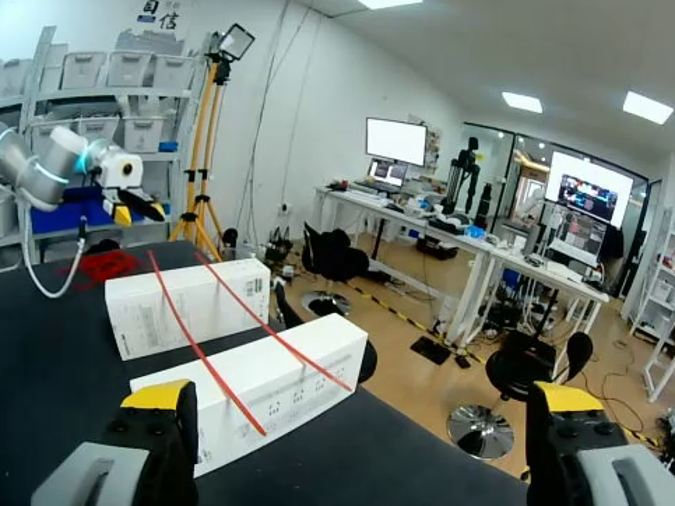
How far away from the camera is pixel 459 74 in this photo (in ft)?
11.248

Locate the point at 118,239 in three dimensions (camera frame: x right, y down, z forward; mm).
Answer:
(-1652, -109, 1758)

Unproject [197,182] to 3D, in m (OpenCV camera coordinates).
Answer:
(-1.161, -0.581, 2.195)

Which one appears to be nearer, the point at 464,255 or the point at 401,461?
the point at 401,461

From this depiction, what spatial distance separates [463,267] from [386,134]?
2.045 metres

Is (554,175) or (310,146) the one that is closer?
(554,175)

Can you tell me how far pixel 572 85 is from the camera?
2201 millimetres

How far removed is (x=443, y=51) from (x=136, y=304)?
3.867 metres

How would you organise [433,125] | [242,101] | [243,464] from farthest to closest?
1. [433,125]
2. [242,101]
3. [243,464]

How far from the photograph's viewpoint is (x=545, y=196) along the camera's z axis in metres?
1.638

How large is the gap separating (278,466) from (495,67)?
409.9 centimetres

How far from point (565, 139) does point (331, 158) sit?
14.603ft

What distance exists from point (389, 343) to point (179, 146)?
76.11 inches

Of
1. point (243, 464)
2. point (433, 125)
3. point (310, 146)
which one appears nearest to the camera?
point (243, 464)

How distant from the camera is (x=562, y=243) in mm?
1536

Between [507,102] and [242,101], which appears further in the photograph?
[507,102]

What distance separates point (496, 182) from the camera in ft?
16.034

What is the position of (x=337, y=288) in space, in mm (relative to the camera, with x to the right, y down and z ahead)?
(-1, 300, 2474)

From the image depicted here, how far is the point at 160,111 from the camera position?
136.3 centimetres

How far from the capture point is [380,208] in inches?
81.58

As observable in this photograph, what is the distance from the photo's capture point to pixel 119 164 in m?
0.422

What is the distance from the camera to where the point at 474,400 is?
4.506 feet

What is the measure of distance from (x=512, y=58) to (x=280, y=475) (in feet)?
12.355
